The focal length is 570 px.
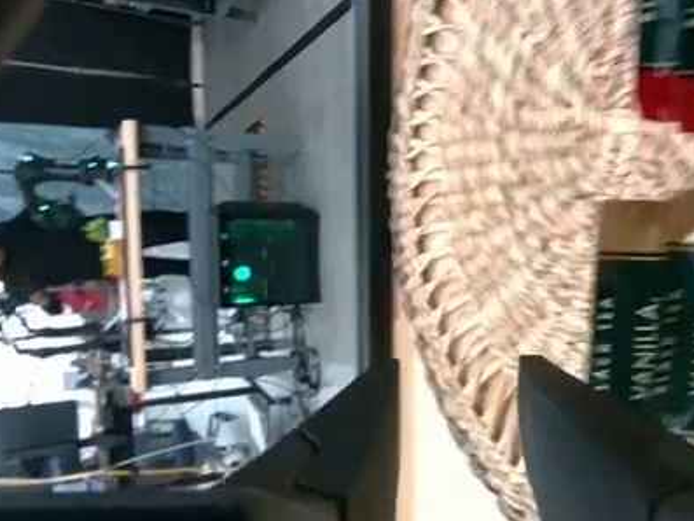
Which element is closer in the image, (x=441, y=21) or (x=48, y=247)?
(x=441, y=21)

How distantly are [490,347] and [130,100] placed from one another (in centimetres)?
397.7

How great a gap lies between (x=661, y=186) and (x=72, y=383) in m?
3.650

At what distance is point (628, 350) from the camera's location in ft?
0.367

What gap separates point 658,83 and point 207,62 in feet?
14.834

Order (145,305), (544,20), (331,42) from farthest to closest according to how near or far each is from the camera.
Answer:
1. (145,305)
2. (331,42)
3. (544,20)

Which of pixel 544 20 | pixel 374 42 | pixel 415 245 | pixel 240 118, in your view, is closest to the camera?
pixel 544 20

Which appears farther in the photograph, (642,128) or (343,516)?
(642,128)

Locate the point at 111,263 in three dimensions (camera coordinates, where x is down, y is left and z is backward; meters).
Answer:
(0.016, 1.023, -2.605)

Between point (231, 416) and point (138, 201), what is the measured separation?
1.483 meters

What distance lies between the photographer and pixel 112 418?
2.824 m

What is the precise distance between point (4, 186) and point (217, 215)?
1.872m

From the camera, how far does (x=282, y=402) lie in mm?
3012

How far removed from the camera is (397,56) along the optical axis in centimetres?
35.8

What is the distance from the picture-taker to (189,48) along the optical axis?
3915mm

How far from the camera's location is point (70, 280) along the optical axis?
112.02 inches

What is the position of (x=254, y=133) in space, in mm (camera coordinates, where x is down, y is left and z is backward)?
(-714, 514, -3324)

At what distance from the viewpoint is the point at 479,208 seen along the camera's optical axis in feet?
0.912

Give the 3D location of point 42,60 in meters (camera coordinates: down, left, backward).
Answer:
(-1.188, 1.799, -3.636)

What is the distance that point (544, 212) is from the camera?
23.6cm

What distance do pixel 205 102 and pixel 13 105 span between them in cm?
115.5

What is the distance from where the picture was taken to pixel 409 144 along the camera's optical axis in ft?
1.123

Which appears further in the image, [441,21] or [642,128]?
[441,21]
